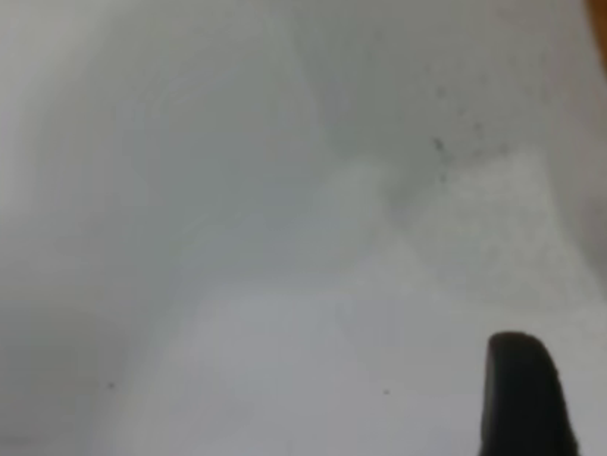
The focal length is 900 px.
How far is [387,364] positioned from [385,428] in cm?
2.3

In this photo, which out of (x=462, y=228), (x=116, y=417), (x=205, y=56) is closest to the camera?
(x=205, y=56)

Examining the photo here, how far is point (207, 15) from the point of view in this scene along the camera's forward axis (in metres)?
0.214

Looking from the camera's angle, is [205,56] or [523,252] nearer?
[205,56]

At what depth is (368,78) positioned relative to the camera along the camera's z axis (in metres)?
0.222

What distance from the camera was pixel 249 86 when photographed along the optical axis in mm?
222

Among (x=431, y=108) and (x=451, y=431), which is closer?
(x=431, y=108)

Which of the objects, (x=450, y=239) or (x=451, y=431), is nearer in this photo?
(x=450, y=239)

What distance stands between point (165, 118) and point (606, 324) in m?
0.136

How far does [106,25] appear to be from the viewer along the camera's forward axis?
215mm

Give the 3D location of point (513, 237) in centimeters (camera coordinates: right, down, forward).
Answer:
(5.7, 0.3, 24.2)

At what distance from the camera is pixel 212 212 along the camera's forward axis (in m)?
0.237

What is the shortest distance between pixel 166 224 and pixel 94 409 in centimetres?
6.3

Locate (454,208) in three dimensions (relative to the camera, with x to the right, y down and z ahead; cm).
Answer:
(4.0, -0.5, 23.8)

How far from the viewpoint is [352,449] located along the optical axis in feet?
0.896

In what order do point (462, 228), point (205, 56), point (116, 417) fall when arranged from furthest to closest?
point (116, 417), point (462, 228), point (205, 56)

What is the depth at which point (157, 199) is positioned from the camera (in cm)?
23.5

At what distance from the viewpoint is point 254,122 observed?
22.6cm

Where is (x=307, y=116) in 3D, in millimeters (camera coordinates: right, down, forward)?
(1, -28, 226)

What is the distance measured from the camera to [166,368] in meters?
0.258

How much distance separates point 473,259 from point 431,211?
0.020m

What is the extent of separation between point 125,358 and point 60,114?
72mm

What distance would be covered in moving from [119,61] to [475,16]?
8.6 cm
